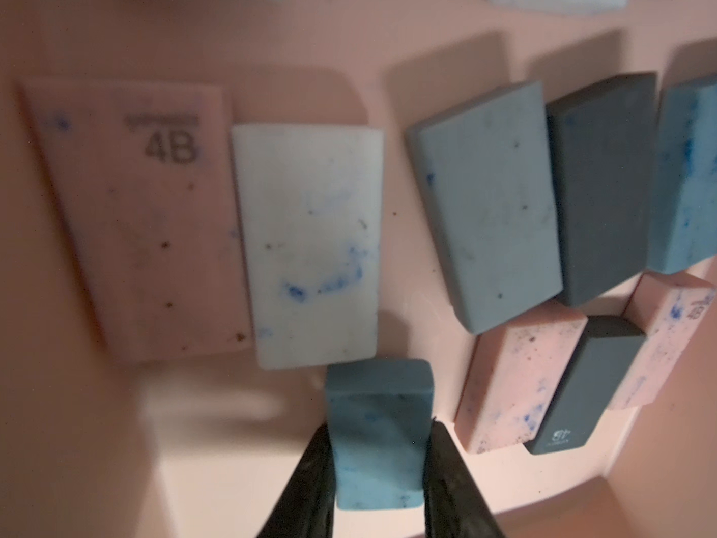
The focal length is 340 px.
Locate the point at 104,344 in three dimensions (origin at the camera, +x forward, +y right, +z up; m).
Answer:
(0.066, -0.046, -0.013)

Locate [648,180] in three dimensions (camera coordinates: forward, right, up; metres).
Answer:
(0.068, 0.061, 0.018)

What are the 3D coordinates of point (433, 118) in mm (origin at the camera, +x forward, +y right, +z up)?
(60, 14, 25)

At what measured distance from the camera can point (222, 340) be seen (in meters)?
0.07

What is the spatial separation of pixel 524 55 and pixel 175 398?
10.0 cm

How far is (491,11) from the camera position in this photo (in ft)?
0.19

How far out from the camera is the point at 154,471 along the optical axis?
0.09 metres

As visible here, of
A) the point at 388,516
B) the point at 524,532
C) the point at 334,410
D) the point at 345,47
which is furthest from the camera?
the point at 524,532

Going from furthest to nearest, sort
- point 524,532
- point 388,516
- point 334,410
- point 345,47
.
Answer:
point 524,532 → point 388,516 → point 334,410 → point 345,47

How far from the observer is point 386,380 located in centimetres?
7.7

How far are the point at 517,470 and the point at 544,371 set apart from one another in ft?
0.19

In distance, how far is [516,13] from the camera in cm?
5.9

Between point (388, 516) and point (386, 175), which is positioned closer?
point (386, 175)

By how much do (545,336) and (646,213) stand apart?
3.4 cm

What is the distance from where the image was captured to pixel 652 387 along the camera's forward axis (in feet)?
0.36

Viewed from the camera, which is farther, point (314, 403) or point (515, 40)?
point (314, 403)

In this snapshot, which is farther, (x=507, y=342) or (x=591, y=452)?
(x=591, y=452)

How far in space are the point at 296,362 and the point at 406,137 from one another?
1.86 inches

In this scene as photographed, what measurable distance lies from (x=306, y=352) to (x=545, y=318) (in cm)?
5.7

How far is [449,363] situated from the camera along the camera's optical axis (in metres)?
0.09

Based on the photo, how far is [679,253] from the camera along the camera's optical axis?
0.08 m

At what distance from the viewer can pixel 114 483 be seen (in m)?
0.07

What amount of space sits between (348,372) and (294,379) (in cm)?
1.5
